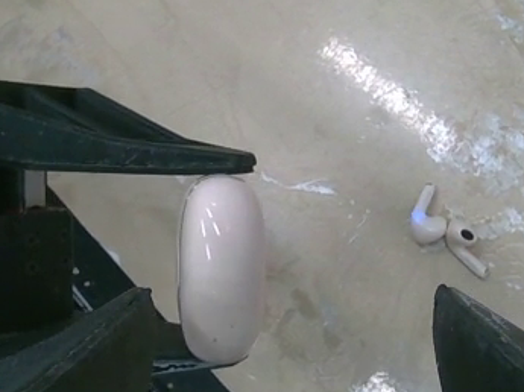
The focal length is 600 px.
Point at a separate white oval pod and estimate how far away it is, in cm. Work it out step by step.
Location: (222, 225)
Edge pixels: (221, 177), (221, 362)
Span in the image = 362 − 177 = 185 px
Actual span ≈ 5.1 cm
Distance from the camera = focal length × actual span / span in the image = 600 × 5.1 / 185 = 16.5 cm
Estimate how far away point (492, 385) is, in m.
0.102
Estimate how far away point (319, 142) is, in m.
0.342
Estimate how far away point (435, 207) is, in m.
0.316
